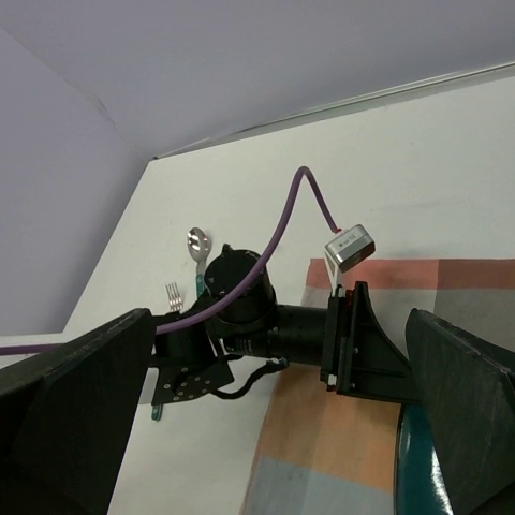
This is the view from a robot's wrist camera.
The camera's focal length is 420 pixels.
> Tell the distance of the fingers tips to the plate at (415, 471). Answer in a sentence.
From the fingertips, the distance to the plate at (415, 471) comes to 0.299 metres.
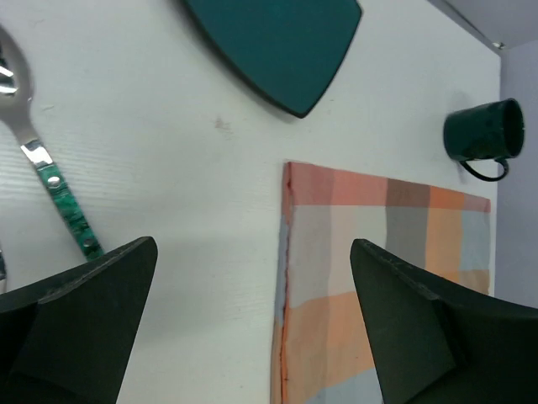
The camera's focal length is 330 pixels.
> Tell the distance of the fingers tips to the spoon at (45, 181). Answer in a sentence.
From the fingertips, the distance to the spoon at (45, 181) comes to 0.157 metres.
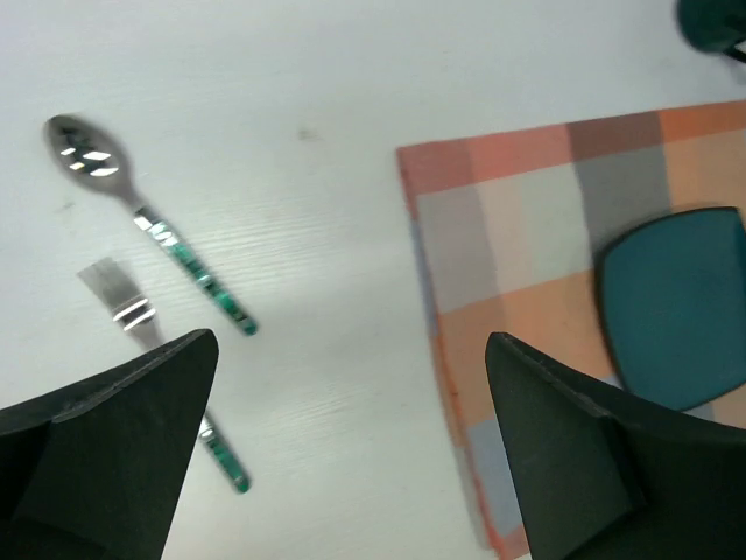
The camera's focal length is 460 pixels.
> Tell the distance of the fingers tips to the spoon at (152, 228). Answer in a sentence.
From the fingertips, the distance to the spoon at (152, 228) comes to 0.270 metres.
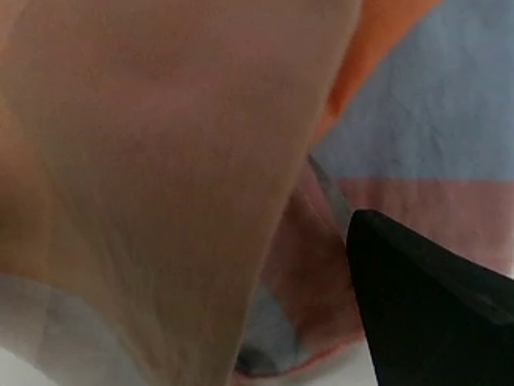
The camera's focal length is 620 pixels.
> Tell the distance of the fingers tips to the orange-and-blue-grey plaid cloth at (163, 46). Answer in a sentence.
From the fingertips, the distance to the orange-and-blue-grey plaid cloth at (163, 46) comes to 0.042 metres.
